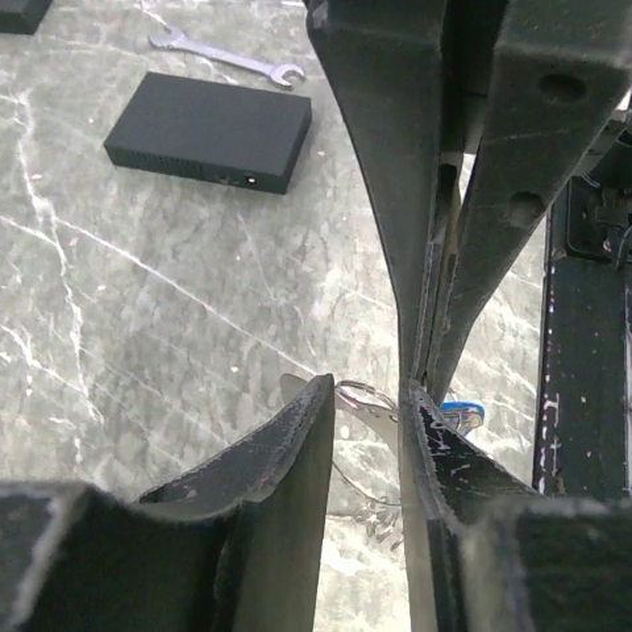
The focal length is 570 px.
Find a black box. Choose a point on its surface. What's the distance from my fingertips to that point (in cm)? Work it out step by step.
Where the fingertips would meet: pixel (366, 386), depth ≈ 14.9 cm
Black box: pixel (203, 131), depth ≈ 49.8 cm
Ahead = object depth − fingertip depth = 49.8 − 14.9 = 34.9 cm
Right of the fingertips ≈ -15.8 cm
Down from the fingertips ≈ -18.3 cm
Distance = √(ahead² + right² + down²) = √(34.9² + (-15.8)² + (-18.3)²) = 42.5 cm
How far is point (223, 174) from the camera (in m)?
0.489
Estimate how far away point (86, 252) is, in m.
0.460
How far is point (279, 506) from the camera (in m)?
0.077
